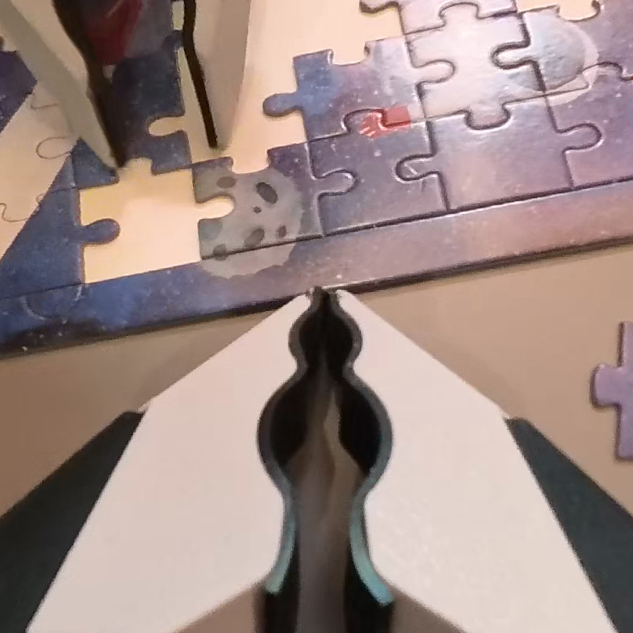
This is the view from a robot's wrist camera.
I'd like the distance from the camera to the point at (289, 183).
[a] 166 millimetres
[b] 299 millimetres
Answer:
[a] 166 millimetres
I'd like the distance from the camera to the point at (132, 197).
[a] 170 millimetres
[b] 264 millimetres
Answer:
[a] 170 millimetres
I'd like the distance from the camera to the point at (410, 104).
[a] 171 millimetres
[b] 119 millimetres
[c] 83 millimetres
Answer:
[a] 171 millimetres
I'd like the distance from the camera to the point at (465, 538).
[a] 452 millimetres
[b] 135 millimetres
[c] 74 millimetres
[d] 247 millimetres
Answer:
[c] 74 millimetres
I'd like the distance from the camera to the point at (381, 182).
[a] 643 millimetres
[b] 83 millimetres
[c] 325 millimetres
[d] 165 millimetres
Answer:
[d] 165 millimetres
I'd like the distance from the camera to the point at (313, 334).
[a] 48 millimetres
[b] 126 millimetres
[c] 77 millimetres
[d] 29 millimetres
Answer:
[b] 126 millimetres
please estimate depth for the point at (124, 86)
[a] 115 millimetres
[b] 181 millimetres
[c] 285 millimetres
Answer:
[b] 181 millimetres
